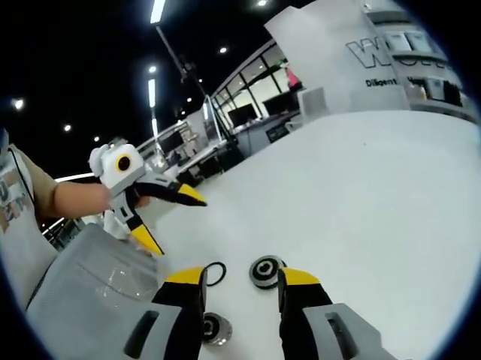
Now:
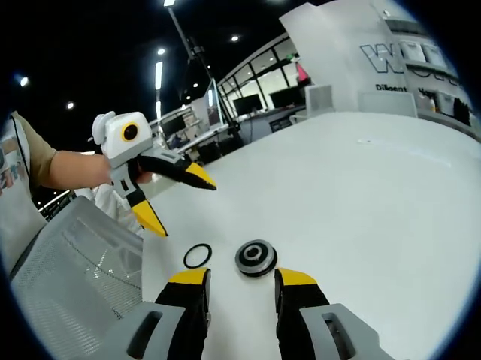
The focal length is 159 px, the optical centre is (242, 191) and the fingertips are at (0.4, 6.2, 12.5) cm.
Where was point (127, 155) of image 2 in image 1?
[124, 184]
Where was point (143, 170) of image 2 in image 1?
[141, 195]
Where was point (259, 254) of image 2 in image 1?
[271, 269]
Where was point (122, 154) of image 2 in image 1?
[119, 183]
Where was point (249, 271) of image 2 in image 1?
[262, 285]
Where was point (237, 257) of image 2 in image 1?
[251, 272]
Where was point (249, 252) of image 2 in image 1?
[262, 268]
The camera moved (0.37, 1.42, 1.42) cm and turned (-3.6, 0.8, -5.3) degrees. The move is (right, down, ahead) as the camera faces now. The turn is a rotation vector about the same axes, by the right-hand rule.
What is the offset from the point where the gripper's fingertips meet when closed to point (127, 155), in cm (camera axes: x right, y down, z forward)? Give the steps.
Match in image 1: (124, 184)
Lens distortion: too large to triangulate
Estimated depth ≈ 17.3 cm
Right of the camera ≈ -15.8 cm
Down from the camera ≈ -4.9 cm
From the fingertips = (right, down, depth) - fingertips = (-15.8, -4.9, 17.3) - (0.4, 6.2, 12.5) = (-16.2, -11.1, 4.8) cm
If I closed now, would that point be between the fingertips? no
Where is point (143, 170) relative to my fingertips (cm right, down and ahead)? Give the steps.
Match in image 1: (141, 195)
Lens distortion: too large to triangulate
Estimated depth ≈ 21.7 cm
Right of the camera ≈ -15.6 cm
Down from the camera ≈ -3.3 cm
From the fingertips = (right, down, depth) - fingertips = (-15.6, -3.3, 21.7) - (0.4, 6.2, 12.5) = (-16.0, -9.5, 9.2) cm
If I closed now, would that point be between the fingertips? no
